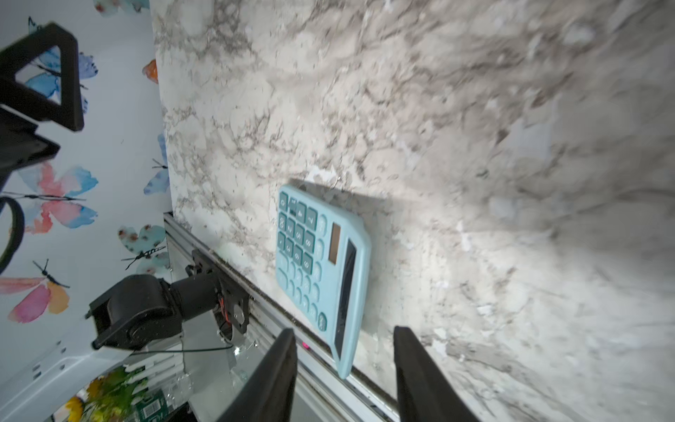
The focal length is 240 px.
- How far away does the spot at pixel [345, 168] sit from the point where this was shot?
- I'd estimate 20.9 centimeters.
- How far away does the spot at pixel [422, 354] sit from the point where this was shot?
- I'd estimate 7.7 centimeters.
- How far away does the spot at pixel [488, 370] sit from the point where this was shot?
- I'd estimate 15.9 centimeters.
